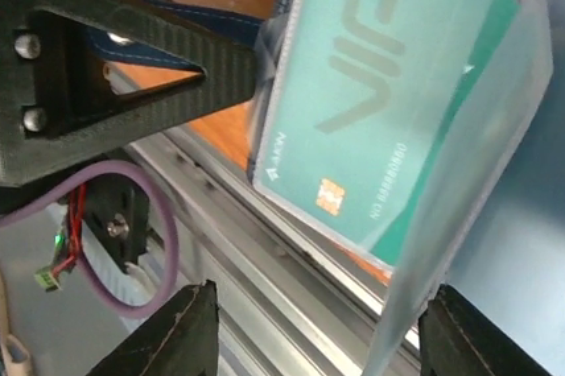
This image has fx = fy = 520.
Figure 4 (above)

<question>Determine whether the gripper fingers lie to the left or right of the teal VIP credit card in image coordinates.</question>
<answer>left</answer>
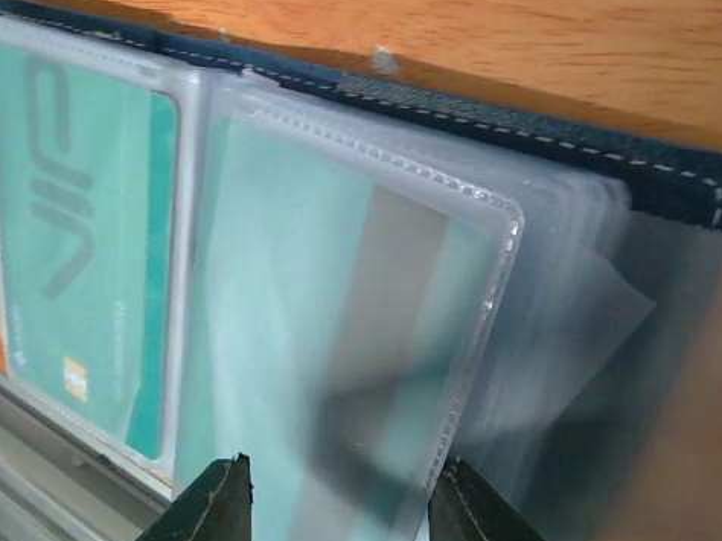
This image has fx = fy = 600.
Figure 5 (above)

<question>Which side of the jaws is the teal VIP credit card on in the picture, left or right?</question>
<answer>left</answer>
